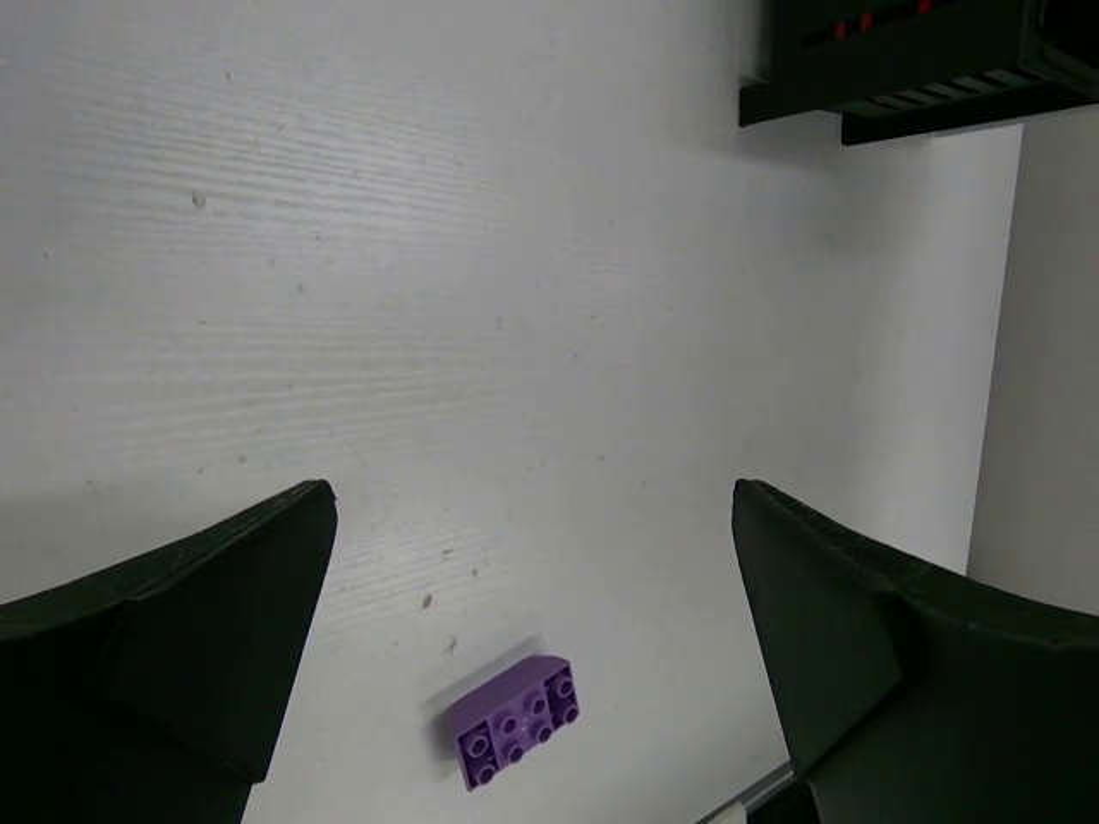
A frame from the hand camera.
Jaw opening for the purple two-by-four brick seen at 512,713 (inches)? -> Approx. 1.4in
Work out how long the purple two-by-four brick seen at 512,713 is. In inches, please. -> Approx. 2.4in
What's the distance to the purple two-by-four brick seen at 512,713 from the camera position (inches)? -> Approx. 11.7in
